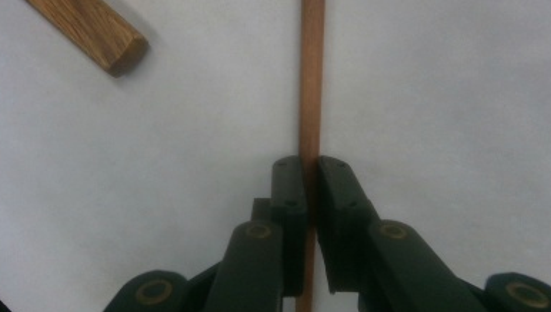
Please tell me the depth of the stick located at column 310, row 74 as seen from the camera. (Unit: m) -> about 0.102 m
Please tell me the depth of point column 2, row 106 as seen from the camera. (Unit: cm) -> about 10.8 cm
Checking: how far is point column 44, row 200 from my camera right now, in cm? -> about 11.2 cm
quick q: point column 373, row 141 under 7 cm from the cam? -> no
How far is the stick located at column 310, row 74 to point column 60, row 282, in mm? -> about 118 mm
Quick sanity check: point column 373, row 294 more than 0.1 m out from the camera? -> no
